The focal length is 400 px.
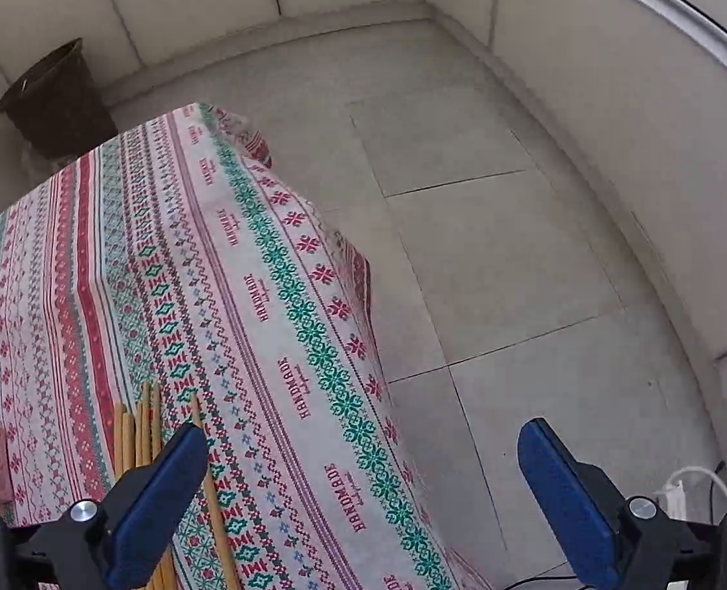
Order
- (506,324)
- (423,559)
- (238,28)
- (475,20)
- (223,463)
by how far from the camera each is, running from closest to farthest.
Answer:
(423,559)
(223,463)
(506,324)
(475,20)
(238,28)

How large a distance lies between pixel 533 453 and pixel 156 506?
9.7cm

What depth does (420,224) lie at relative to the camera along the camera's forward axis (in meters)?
0.61

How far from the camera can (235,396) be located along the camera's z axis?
0.23 metres

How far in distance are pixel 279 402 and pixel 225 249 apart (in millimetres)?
126

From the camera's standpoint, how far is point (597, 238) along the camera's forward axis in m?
0.57

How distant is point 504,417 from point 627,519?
433mm

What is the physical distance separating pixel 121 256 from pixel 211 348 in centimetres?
12.3

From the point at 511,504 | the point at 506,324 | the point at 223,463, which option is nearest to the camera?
the point at 223,463

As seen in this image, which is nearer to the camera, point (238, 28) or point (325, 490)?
point (325, 490)

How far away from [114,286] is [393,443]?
0.792 ft

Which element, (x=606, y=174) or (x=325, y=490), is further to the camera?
(x=606, y=174)

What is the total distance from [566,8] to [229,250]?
604 mm

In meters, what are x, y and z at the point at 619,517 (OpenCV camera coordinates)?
(0.053, 0.045, 0.060)

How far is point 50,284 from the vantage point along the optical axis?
0.28 meters

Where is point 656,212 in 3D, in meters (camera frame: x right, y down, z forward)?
(0.406, -0.121, 0.438)

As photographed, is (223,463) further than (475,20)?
No

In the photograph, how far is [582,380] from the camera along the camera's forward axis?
0.47 m

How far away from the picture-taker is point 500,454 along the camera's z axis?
1.436 feet

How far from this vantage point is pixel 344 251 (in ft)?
1.12

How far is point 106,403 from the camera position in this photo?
0.24 meters

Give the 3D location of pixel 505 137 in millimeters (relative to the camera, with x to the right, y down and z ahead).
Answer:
(273, -307, 697)

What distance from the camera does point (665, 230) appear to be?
1.400 feet
